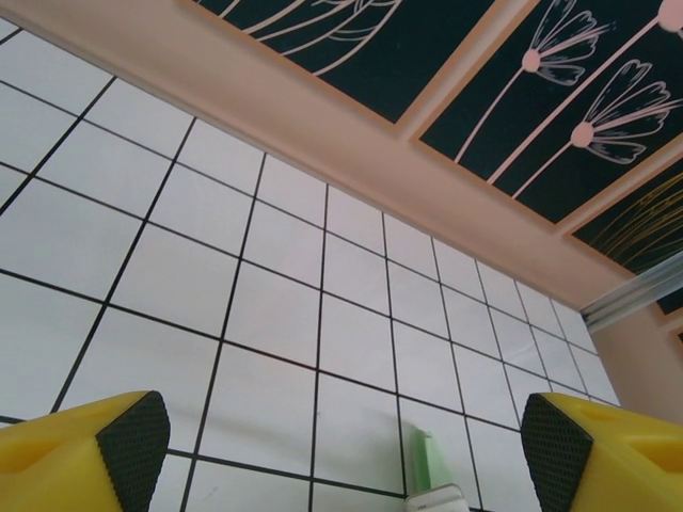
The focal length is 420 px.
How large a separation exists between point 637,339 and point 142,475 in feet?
3.181

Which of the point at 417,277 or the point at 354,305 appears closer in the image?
the point at 354,305

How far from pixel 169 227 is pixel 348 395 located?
244 millimetres

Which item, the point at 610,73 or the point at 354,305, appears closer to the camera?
the point at 354,305

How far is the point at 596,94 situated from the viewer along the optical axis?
55.9cm

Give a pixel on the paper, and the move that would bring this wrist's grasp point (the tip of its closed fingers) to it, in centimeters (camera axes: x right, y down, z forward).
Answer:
(424,458), offset (8.3, 16.5, 32.5)

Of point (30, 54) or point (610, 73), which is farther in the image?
point (610, 73)

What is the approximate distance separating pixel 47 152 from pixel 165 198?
4.38 inches

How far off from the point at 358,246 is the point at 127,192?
28.6 cm

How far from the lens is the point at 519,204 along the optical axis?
2.279 ft

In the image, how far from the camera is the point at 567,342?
745 millimetres

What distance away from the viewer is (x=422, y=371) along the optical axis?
49.7 centimetres

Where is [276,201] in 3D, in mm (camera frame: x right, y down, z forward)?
(-79, -73, 534)

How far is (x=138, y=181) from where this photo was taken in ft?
1.417

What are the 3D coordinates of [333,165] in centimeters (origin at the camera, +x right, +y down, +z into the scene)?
(-0.9, -13.9, 63.6)

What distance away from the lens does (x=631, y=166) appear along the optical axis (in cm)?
64.3

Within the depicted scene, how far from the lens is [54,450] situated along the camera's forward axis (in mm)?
67

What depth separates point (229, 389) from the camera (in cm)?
35.7
